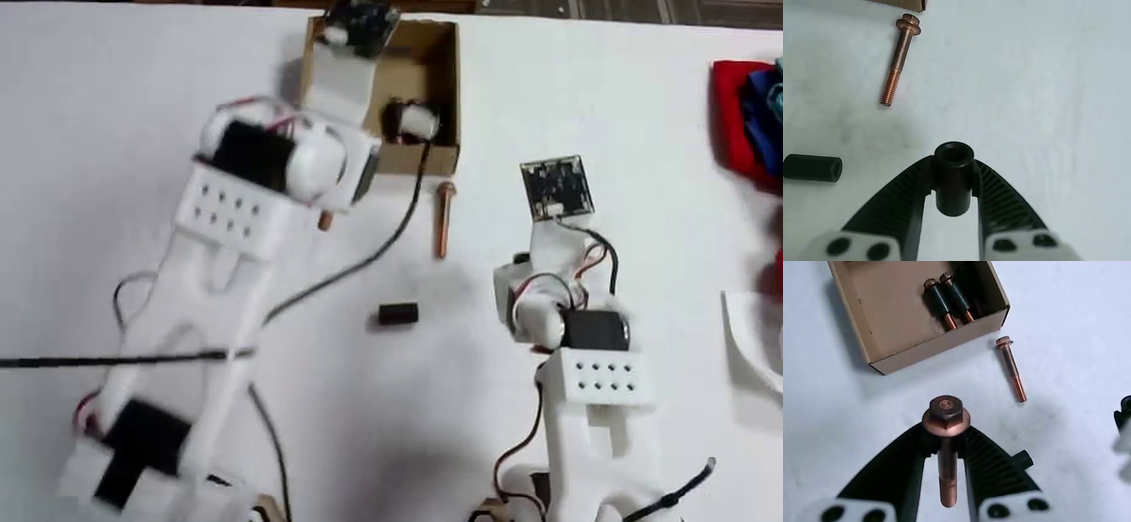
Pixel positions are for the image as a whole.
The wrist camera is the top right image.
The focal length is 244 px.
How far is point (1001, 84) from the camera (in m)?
0.214
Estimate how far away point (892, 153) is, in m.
0.196
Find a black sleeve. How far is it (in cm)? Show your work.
Location: (812, 168)
Opposite edges: (811, 181), (813, 155)
Size in pixels = √((813 - 811)² + (181 - 155)²) = 26 px
Physical size ≈ 1.8 cm
Depth = focal length · physical size / size in pixels = 244 · 1.8 / 26 = 16.9 cm
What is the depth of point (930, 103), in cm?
20.6
